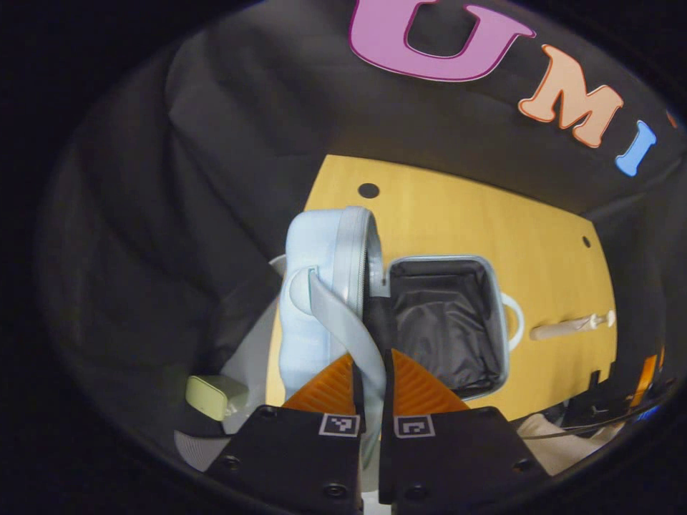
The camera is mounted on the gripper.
- i need the depth for the spot at (365, 174)
A) 160.1 centimetres
B) 98.4 centimetres
C) 60.5 centimetres
- C) 60.5 centimetres
- Relative to the camera, is the spot at (271, 281) nearer than the spot at (451, 149)?
A) Yes
B) No
- B) No
- The spot at (271, 281) from the spot at (220, 161), distance?
A) 36.8 centimetres
B) 135.3 centimetres
C) 70.5 centimetres
- C) 70.5 centimetres
